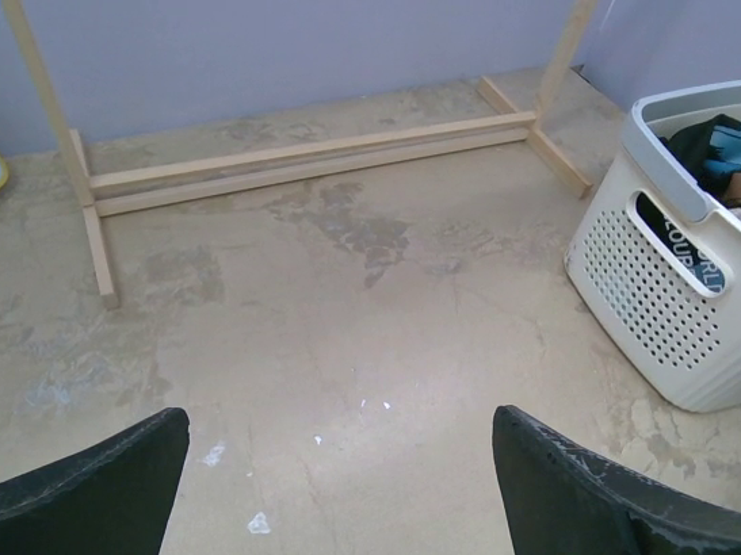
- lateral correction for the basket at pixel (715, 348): right
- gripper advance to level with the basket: 21 centimeters
